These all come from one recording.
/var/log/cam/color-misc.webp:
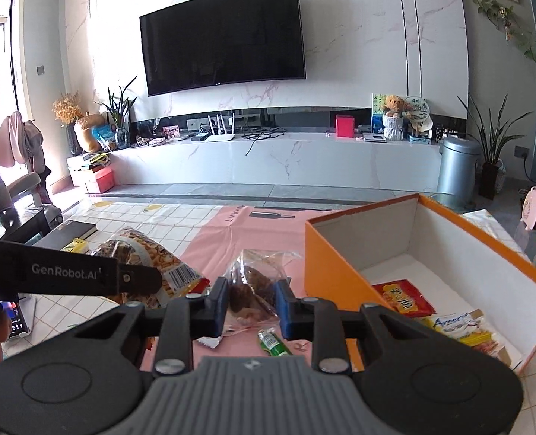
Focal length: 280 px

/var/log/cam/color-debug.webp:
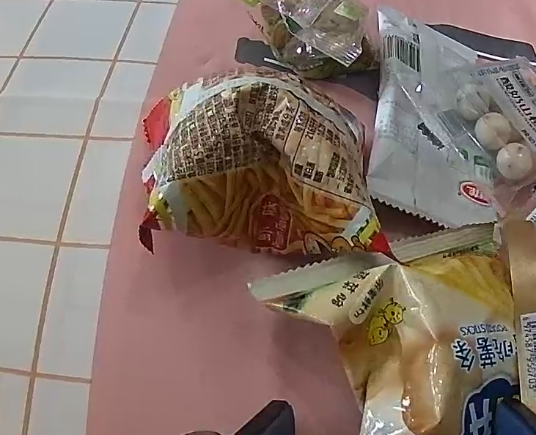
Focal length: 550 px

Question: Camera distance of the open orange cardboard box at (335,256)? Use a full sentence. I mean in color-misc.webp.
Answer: The open orange cardboard box at (335,256) appears at a camera distance of 0.283 m.

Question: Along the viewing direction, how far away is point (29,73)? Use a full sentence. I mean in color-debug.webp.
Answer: Point (29,73) sits 0.232 m from the camera.

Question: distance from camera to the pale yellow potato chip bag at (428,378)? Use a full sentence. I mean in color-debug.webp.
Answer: The camera is separated from the pale yellow potato chip bag at (428,378) by 0.131 m.

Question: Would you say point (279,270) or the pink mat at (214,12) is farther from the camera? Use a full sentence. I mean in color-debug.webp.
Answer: Comparing point (279,270) with the pink mat at (214,12), the object at greater depth is the pink mat at (214,12).

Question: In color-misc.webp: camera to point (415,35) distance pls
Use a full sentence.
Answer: The scene depth at point (415,35) is 1.365 m.

